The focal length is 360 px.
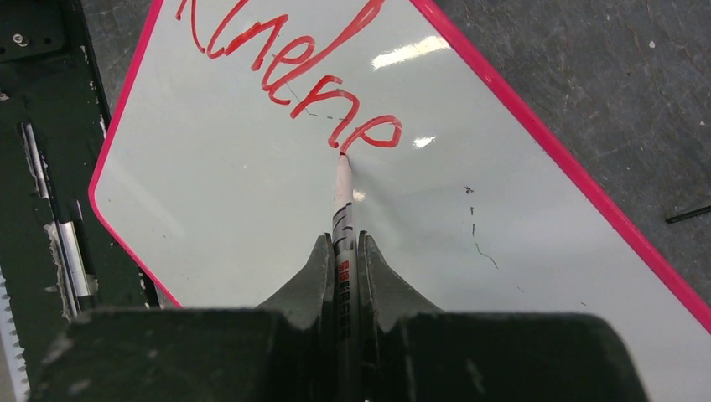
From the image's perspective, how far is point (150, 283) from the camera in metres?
0.336

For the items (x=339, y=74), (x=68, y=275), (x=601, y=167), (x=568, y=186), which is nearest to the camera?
(x=568, y=186)

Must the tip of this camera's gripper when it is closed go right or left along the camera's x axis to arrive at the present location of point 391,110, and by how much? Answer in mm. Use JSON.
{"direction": "right", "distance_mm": 19}

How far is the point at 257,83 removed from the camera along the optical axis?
0.189m

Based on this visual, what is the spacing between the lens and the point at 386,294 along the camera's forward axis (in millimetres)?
85

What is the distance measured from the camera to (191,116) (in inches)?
8.59

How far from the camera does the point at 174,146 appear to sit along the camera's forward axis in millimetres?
235

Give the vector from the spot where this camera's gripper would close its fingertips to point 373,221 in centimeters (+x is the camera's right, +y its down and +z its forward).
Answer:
(1.2, -0.6, 4.3)

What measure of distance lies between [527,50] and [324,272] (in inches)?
14.74

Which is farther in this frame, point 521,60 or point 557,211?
point 521,60

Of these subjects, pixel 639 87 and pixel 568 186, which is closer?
pixel 568 186

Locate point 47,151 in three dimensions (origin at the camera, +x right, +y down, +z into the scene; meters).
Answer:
(-0.283, -0.047, 0.332)

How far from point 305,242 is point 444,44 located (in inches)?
5.28

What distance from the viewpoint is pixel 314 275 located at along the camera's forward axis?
9.8 cm

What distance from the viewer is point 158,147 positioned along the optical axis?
0.793ft

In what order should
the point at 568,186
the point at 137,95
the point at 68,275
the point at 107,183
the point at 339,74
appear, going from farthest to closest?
1. the point at 68,275
2. the point at 107,183
3. the point at 137,95
4. the point at 339,74
5. the point at 568,186

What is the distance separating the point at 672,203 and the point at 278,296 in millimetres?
451

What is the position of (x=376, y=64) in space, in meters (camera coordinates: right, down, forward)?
(0.010, -0.060, 0.159)

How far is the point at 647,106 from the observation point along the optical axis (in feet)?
1.233

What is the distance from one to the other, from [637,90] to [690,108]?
6.0 cm

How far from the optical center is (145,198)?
270 mm

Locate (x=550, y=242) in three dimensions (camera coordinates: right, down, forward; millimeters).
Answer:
(86, 18, 157)

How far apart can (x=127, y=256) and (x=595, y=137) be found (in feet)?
1.558

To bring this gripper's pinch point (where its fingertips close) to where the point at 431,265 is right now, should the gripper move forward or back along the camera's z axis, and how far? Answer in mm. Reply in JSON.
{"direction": "forward", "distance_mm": 38}

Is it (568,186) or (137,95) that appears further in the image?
(137,95)

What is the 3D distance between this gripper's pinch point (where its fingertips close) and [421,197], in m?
0.048

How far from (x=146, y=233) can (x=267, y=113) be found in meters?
0.168
